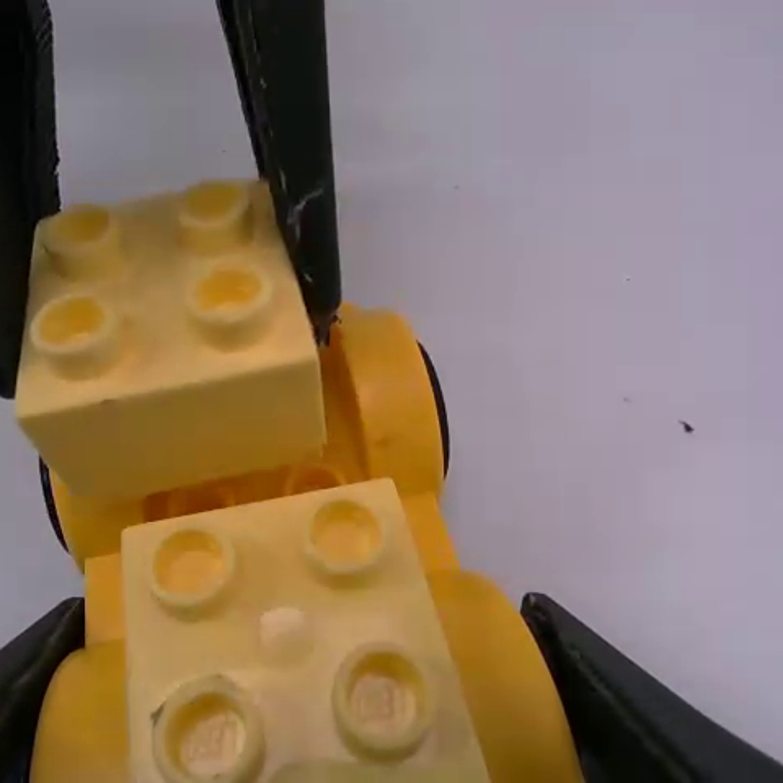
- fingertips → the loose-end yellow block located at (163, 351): 51 millimeters
